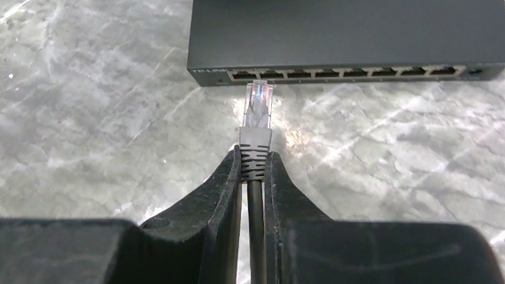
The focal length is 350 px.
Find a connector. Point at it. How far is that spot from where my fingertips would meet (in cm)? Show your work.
Where the fingertips would meet: pixel (253, 160), depth ≈ 14.9 cm
Connector: pixel (254, 130), depth ≈ 14.6 cm
Ahead = object depth − fingertip depth = 14.6 − 14.9 = -0.3 cm
Right of the fingertips ≈ 0.1 cm
Down from the fingertips ≈ -1.3 cm
Straight-line distance = √(ahead² + right² + down²) = √((-0.3)² + 0.1² + (-1.3)²) = 1.3 cm
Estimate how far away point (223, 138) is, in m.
0.193
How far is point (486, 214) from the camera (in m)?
0.167
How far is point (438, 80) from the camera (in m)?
0.187
